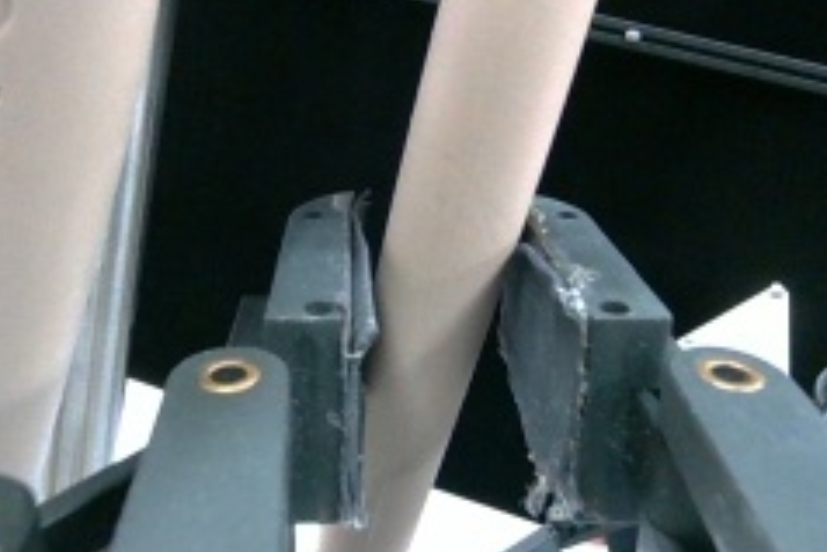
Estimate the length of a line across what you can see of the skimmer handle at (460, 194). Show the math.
True size ≈ 1.6 cm
Edges: (400, 177), (527, 213)
Apparent size = √((527 − 400)² + (213 − 177)²) = 132 px
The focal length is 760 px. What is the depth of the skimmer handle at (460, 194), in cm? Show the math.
Distance from the camera = focal length × true size / apparent size = 760 × 1.6 / 132 = 9.2 cm
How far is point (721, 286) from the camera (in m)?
1.162
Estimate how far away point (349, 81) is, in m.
1.218
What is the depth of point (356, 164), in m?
1.248
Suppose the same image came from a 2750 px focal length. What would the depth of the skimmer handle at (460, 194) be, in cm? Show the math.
Distance from the camera = focal length × true size / apparent size = 2750 × 1.6 / 132 = 33.3 cm
